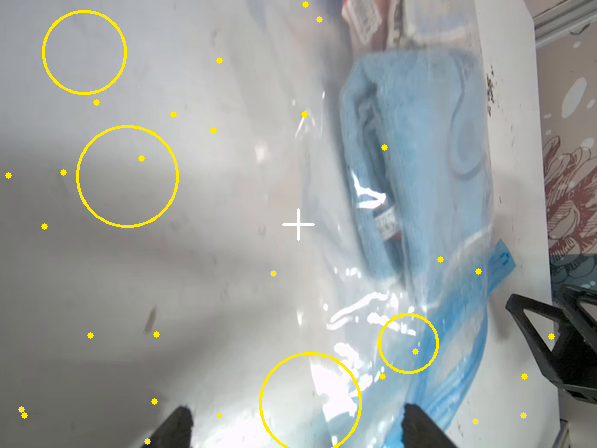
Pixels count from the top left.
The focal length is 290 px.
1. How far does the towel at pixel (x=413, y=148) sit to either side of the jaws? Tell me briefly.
6.2 cm right or so.
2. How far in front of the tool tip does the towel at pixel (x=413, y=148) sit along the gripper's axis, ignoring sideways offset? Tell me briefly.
Looks like 10.0 cm.
